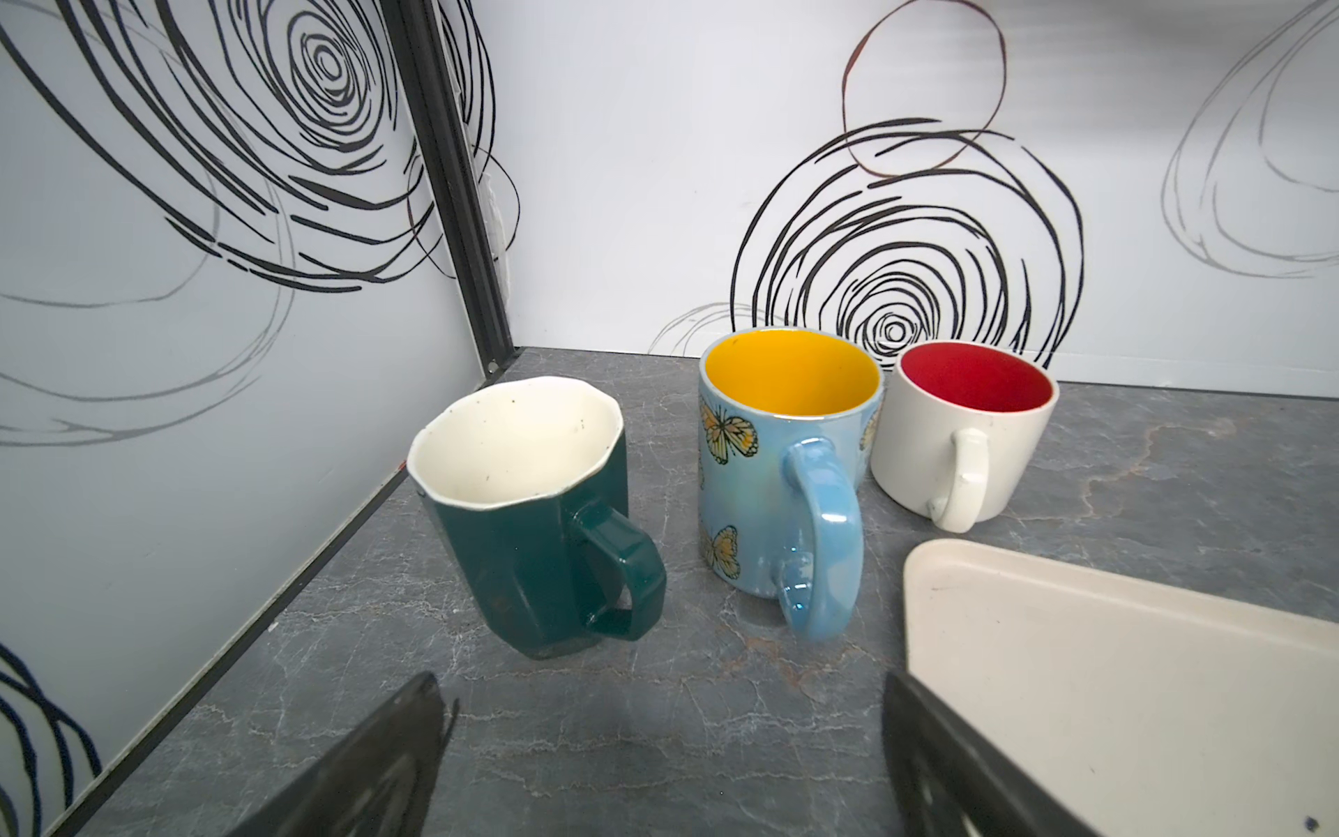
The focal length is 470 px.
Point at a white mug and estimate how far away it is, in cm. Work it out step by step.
Location: (936, 463)
Endpoints: (915, 511), (991, 347)
Size in the image = sqrt((991 - 915)**2 + (511 - 347)**2) = 181 px
True size ~ 11.1 cm
Distance from the camera = focal length * true size / size in the image = 470 * 11.1 / 181 = 28.8 cm
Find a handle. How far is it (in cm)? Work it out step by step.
Location: (955, 510)
Endpoints: (947, 531), (980, 430)
Size in the image = sqrt((980 - 947)**2 + (531 - 430)**2) = 106 px
True size ~ 5.4 cm
Distance from the camera = focal length * true size / size in the image = 470 * 5.4 / 106 = 23.9 cm
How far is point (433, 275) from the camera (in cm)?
46.2
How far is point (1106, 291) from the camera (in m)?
0.42
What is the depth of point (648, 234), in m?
0.48
